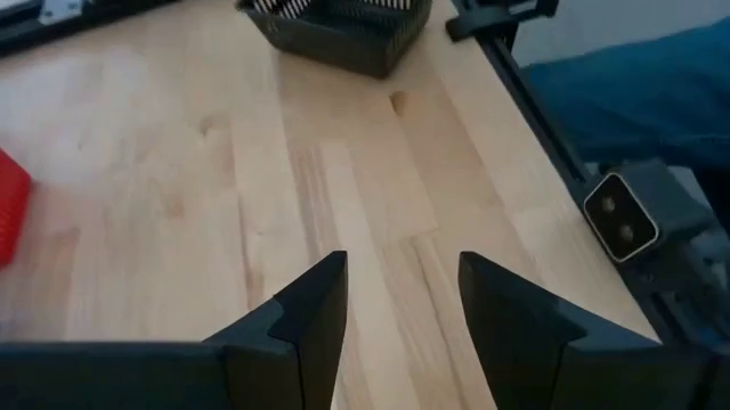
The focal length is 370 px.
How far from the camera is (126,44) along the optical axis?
1.358 feet

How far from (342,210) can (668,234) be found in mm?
189

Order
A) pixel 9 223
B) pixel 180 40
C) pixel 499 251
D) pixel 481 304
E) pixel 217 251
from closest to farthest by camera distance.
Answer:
pixel 481 304 → pixel 499 251 → pixel 217 251 → pixel 9 223 → pixel 180 40

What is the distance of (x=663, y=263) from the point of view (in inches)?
7.72

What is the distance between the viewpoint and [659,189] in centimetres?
18.6

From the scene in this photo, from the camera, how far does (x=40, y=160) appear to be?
1.150 feet

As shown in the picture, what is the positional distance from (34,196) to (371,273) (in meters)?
0.319

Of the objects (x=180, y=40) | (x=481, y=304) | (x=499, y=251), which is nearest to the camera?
(x=481, y=304)

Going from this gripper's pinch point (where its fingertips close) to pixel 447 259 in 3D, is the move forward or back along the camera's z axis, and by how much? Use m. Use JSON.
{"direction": "forward", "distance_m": 0.131}

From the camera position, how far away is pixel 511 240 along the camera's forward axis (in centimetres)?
23.8

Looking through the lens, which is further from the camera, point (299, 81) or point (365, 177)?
point (299, 81)

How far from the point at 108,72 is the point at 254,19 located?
0.637 ft

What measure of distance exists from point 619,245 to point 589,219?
2.7 centimetres

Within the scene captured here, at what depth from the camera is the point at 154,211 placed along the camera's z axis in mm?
299

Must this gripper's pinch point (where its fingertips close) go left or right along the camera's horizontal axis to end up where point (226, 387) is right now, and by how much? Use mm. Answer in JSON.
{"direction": "left", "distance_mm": 25}

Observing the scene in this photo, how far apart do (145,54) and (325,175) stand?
10.99 inches

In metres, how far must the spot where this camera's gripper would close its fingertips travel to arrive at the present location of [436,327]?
0.128

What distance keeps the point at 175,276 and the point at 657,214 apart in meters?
0.301

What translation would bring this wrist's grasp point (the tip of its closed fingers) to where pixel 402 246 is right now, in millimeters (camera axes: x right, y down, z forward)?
(13, 6, 140)

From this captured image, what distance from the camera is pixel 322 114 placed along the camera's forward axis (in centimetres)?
31.6

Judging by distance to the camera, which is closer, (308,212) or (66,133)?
(308,212)

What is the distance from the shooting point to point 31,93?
0.402 meters

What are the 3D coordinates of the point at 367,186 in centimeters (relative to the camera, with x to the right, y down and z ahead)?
(0.0, -1.7, 27.5)

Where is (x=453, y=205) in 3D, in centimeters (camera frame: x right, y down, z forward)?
(5.9, -0.2, 25.7)

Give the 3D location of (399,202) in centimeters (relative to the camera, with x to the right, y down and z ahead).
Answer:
(2.3, -0.5, 26.5)

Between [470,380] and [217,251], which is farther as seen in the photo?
[217,251]

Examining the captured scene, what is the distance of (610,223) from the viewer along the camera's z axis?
21.3 cm
